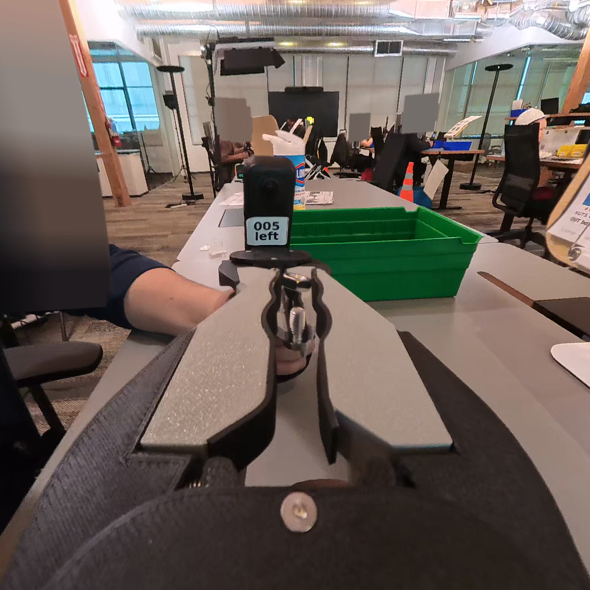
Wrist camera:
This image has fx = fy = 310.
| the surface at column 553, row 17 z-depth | 193.0 inches |
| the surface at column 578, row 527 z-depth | 7.8 inches |
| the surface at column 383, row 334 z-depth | 3.7 inches |
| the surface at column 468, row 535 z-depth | 1.8 inches |
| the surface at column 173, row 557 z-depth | 1.7 inches |
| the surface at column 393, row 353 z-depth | 3.4 inches |
